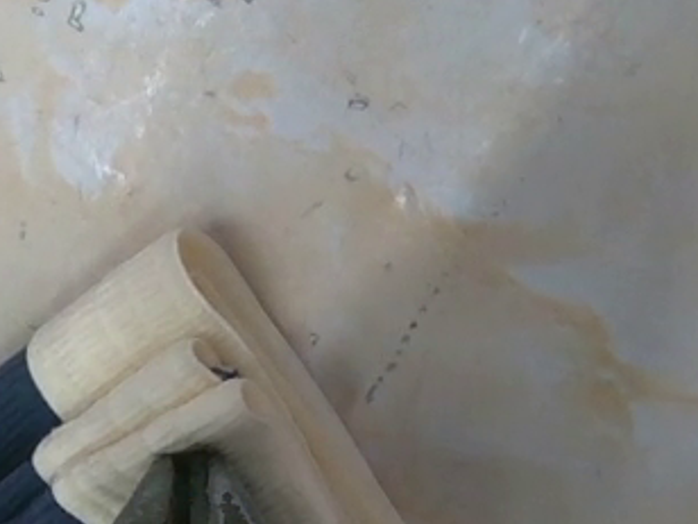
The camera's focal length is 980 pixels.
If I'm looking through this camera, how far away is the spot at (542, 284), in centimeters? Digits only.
13
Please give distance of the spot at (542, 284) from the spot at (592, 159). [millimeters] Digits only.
17
